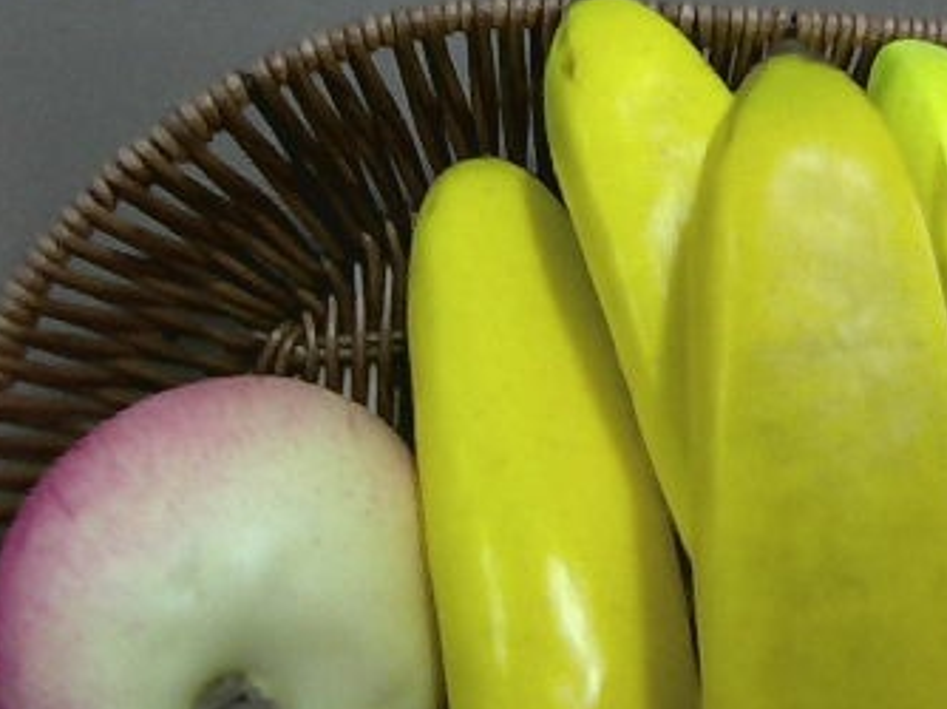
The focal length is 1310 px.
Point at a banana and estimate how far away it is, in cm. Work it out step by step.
Location: (562, 613)
Edge pixels: (427, 535), (660, 502)
Span in pixels = sqrt((660 - 427)^2 + (535 - 502)^2) = 235 px
Real span ≈ 3.9 cm
Depth = focal length * real span / span in pixels = 1310 * 3.9 / 235 = 21.7 cm
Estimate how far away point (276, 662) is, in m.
0.204
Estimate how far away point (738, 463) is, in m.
0.193
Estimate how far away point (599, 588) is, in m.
0.204
